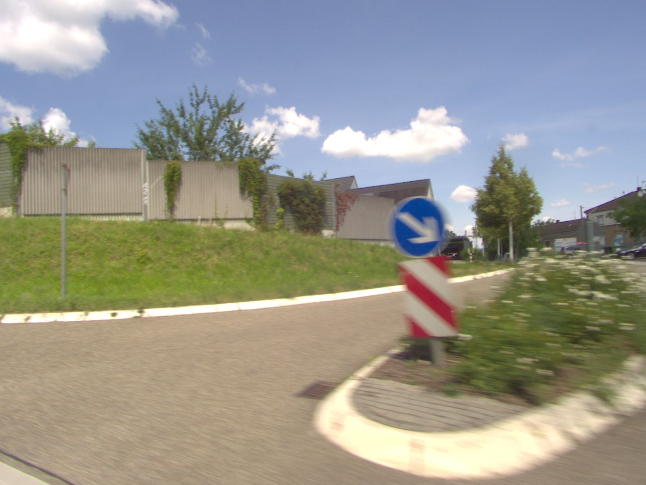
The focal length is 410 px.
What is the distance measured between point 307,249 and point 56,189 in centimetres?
1131

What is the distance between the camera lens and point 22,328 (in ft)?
24.9

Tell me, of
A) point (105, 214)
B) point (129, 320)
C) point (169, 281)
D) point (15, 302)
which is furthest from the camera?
point (105, 214)

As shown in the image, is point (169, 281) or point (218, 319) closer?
point (218, 319)

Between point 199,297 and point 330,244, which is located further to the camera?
point 330,244

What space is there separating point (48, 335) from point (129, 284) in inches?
230

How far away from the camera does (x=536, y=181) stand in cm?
2782

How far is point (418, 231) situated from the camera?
4.00m

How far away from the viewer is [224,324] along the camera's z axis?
25.7 feet

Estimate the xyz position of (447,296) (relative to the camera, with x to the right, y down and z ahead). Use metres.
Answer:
(1.20, 0.50, 3.86)

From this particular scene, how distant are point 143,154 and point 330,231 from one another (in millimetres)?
10036

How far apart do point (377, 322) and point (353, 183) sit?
145 feet

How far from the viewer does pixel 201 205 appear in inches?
764

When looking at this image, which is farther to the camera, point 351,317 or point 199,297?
point 199,297

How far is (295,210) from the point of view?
838 inches

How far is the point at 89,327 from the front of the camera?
7558mm

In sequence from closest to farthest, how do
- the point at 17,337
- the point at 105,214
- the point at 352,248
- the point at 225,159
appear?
the point at 17,337 → the point at 105,214 → the point at 352,248 → the point at 225,159

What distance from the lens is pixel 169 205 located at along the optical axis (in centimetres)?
1900

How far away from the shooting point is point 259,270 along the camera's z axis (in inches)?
617

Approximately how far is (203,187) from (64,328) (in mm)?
12620

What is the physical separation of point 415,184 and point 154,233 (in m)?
33.1

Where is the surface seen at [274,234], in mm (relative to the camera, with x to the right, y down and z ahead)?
(-2269, -350, 19312)

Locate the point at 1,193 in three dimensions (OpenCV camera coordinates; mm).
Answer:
(-14078, -2082, 18250)
